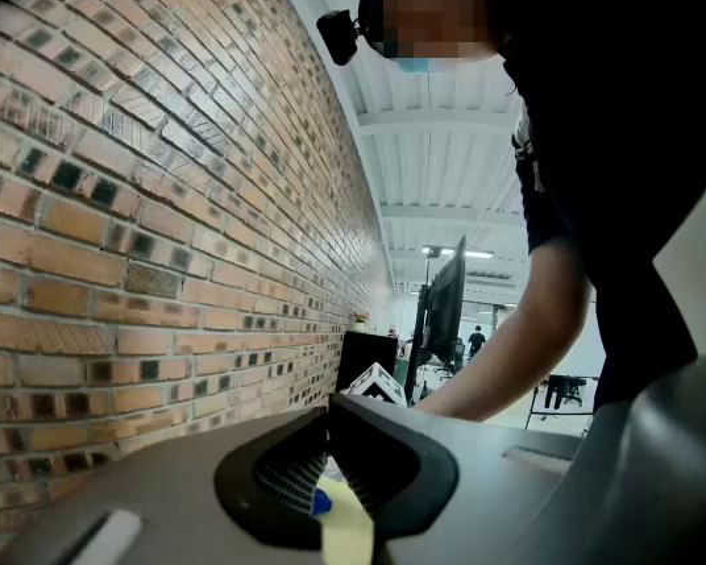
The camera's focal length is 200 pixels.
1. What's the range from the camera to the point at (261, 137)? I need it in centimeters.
52.4 centimeters, roughly.
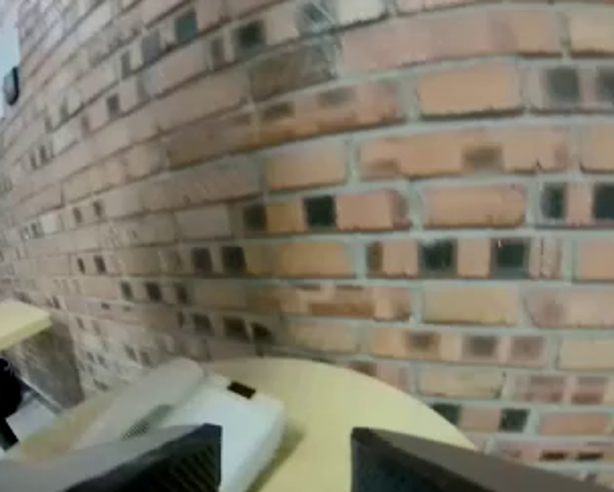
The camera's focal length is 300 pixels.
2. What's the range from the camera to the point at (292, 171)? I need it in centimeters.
39.2 centimeters, roughly.
